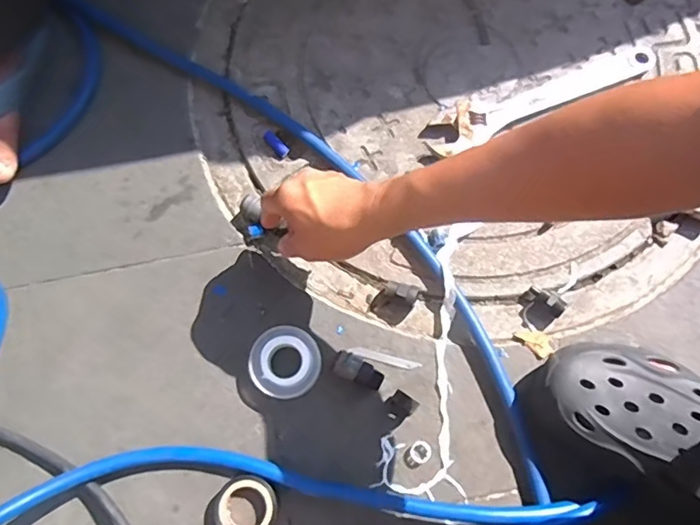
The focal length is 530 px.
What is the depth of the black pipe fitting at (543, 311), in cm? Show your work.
Opposite edges: (524, 324), (558, 294)
Actual size ≈ 4.8 cm
Size in pixels = √((558 - 524)² + (324 - 294)²) = 45 px
Distance from the camera = focal length × actual size / size in pixels = 530 × 4.8 / 45 = 56.5 cm
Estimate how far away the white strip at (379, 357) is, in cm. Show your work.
Opposite edges: (346, 349), (417, 368)
Actual size ≈ 7.6 cm
Size in pixels = √((417 - 346)² + (368 - 349)²) = 73 px
Distance from the camera = focal length × actual size / size in pixels = 530 × 7.6 / 73 = 55.2 cm
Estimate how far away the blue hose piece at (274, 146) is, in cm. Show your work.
Opposite edges: (265, 132), (287, 156)
Actual size ≈ 3.8 cm
Size in pixels = √((287 - 265)² + (156 - 132)²) = 33 px
Distance from the camera = focal length × actual size / size in pixels = 530 × 3.8 / 33 = 61.0 cm
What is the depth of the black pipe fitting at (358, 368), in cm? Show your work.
Opposite edges: (334, 360), (382, 382)
Actual size ≈ 5.3 cm
Size in pixels = √((382 - 334)² + (382 - 360)²) = 53 px
Distance from the camera = focal length × actual size / size in pixels = 530 × 5.3 / 53 = 53.0 cm
